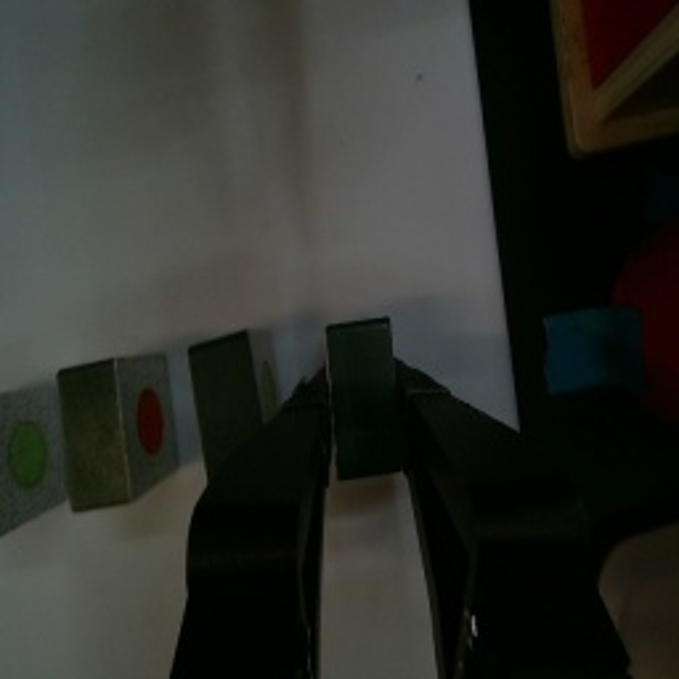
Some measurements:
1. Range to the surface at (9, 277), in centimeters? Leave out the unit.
17.6
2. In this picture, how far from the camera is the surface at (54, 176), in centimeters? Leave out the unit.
17.5
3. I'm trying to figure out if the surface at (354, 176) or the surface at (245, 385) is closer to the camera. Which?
surface at (245, 385)
